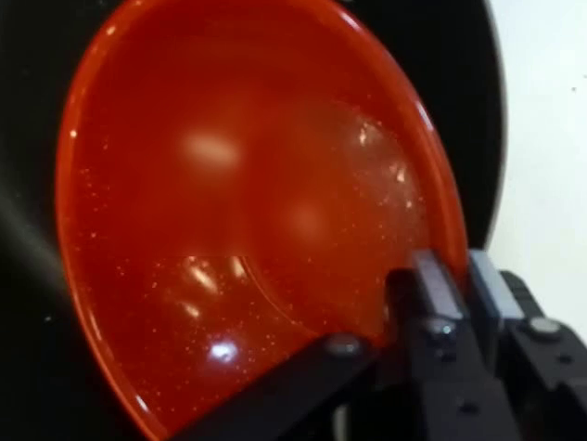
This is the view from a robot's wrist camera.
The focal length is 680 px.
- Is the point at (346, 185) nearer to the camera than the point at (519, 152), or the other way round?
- The point at (346, 185).
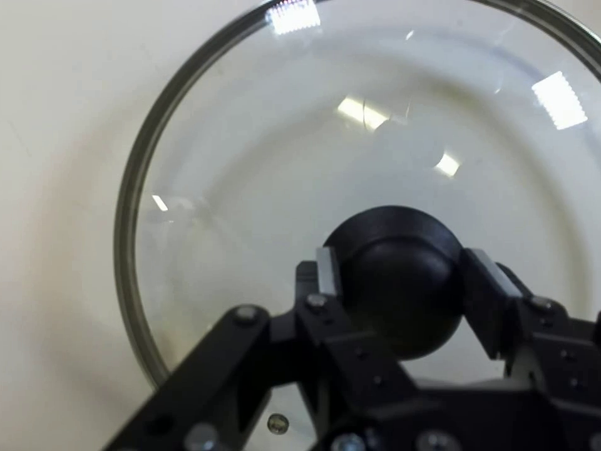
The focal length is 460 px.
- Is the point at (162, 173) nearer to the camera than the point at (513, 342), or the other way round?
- The point at (513, 342).
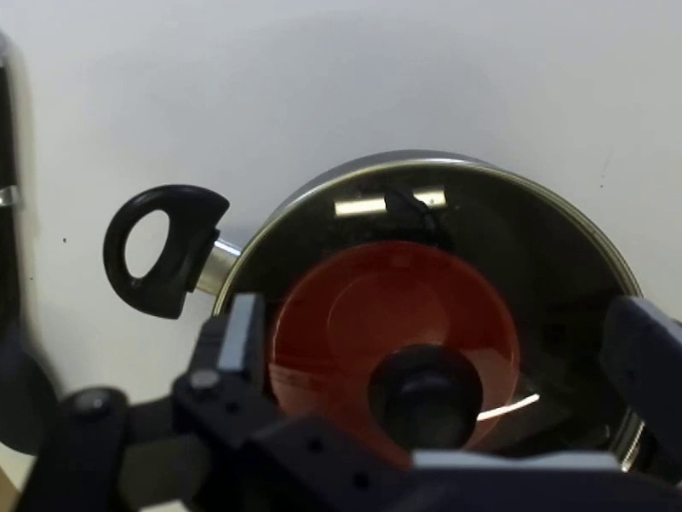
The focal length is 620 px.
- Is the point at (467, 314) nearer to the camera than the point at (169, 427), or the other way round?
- The point at (169, 427).
